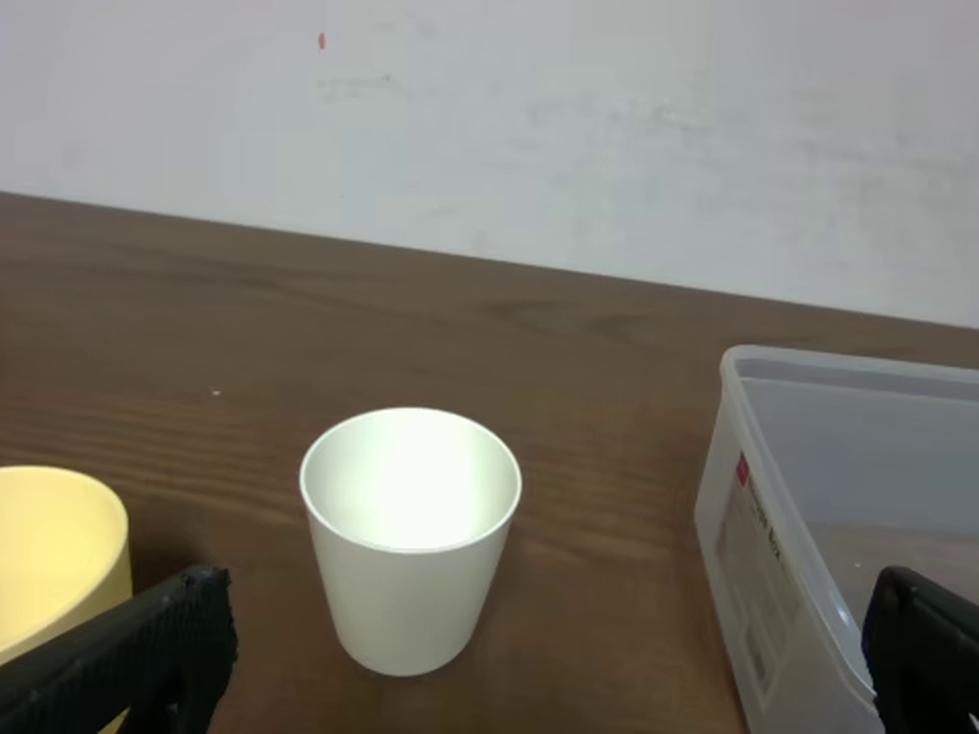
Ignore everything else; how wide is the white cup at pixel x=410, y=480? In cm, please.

6.7 centimetres

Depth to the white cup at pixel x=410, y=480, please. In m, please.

0.274 metres

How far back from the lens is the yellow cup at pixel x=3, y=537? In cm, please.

21.8 centimetres

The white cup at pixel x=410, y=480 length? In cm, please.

9.9 centimetres

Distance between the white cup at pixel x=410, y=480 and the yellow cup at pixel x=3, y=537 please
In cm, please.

13.8 centimetres

